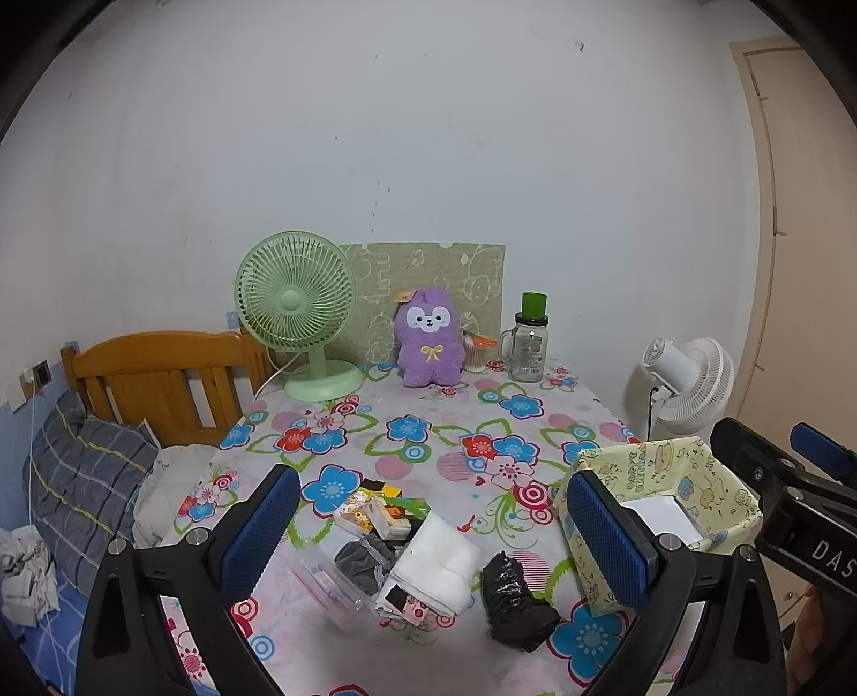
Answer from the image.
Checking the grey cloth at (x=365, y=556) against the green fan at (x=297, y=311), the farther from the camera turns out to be the green fan.
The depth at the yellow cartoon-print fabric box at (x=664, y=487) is 13 inches.
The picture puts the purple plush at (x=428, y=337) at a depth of 26 inches.
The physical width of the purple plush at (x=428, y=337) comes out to 5 inches.
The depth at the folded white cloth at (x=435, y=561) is 10 inches.
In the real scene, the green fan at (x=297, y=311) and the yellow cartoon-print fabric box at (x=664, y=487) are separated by 24 inches, point to point.
